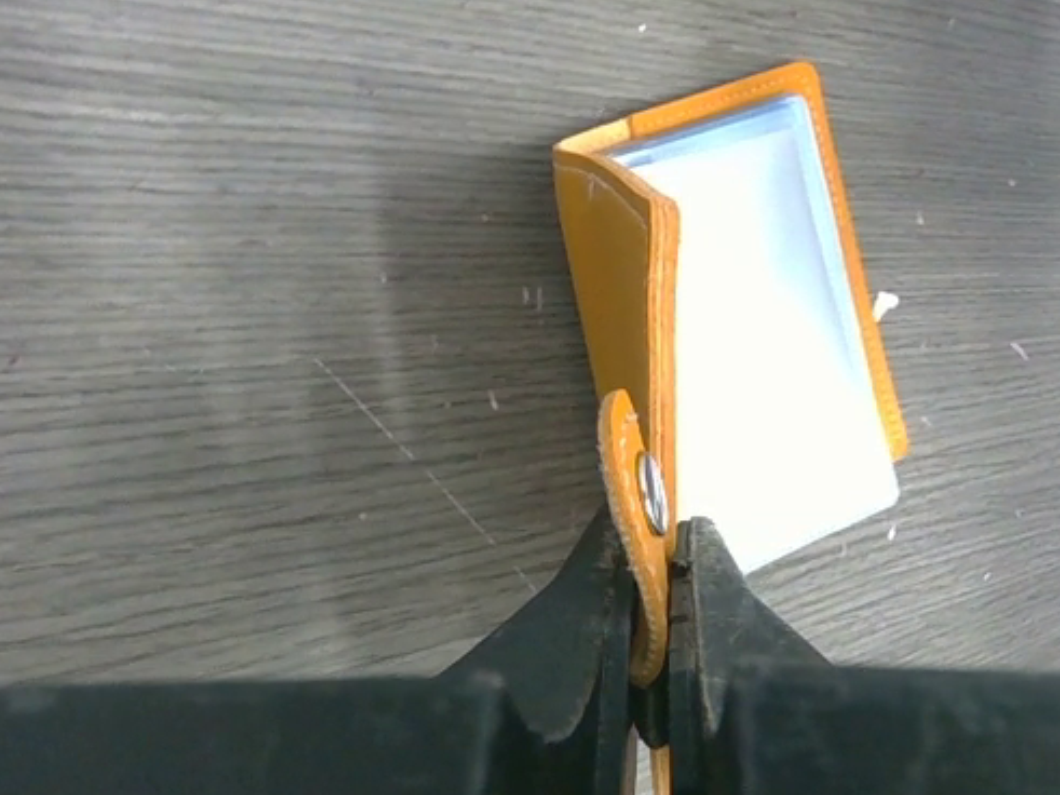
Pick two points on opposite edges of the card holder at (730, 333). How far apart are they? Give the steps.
Real size ~ 10.4 cm
Opposite edges: (674, 102), (787, 555)
Size in the image = sqrt((787 - 674)**2 + (555 - 102)**2) = 467 px
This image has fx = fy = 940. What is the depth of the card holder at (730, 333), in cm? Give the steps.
Depth = focal length * real size / size in the image = 940 * 10.4 / 467 = 20.9 cm
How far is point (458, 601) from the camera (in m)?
0.183
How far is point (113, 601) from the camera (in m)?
0.147
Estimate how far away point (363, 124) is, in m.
0.164
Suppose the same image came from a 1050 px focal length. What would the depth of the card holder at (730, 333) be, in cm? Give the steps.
Depth = focal length * real size / size in the image = 1050 * 10.4 / 467 = 23.4 cm
